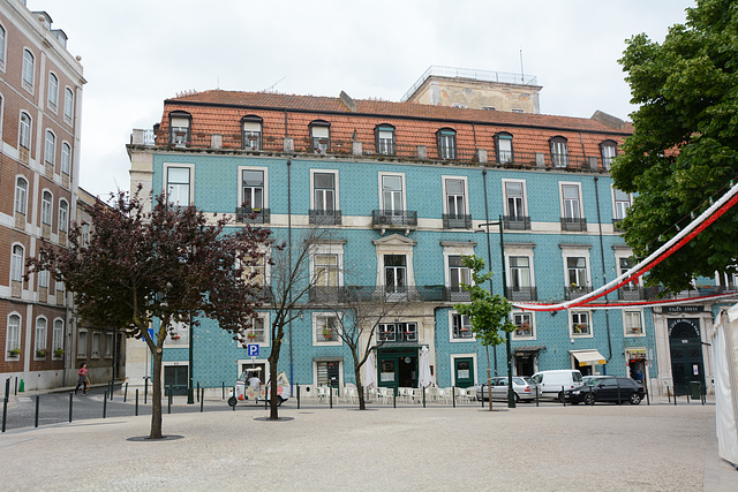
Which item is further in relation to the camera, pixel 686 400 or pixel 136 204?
pixel 686 400

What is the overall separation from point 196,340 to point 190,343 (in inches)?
168

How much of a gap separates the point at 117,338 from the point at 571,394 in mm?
31790

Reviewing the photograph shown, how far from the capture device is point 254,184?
34.2 m

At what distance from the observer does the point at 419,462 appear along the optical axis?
36.6 feet

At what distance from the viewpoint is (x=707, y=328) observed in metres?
38.2

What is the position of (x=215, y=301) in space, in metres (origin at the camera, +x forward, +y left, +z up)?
(16.78, 3.95, -1.42)

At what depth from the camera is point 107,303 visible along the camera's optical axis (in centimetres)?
1661

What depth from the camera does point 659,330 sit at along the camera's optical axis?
38.2 m

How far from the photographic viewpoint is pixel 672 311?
126 ft

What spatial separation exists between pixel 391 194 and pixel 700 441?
24367mm

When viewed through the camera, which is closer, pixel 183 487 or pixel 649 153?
pixel 183 487

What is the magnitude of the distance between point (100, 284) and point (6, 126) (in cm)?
1992

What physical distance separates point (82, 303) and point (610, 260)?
101 feet

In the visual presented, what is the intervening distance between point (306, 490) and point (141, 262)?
8873 millimetres

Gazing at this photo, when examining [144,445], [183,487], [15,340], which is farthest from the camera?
[15,340]

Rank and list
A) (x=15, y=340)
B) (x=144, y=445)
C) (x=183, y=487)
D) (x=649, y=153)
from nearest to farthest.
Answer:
(x=183, y=487), (x=144, y=445), (x=649, y=153), (x=15, y=340)

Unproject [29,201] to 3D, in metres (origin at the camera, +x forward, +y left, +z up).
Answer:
(33.34, 17.30, 2.29)

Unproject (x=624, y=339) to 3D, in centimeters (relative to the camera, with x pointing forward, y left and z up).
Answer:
(3775, -1473, -539)

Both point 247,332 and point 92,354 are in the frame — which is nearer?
point 247,332

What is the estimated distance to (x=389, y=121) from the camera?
1489 inches

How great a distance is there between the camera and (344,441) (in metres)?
14.2

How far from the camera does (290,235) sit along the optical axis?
33406 millimetres
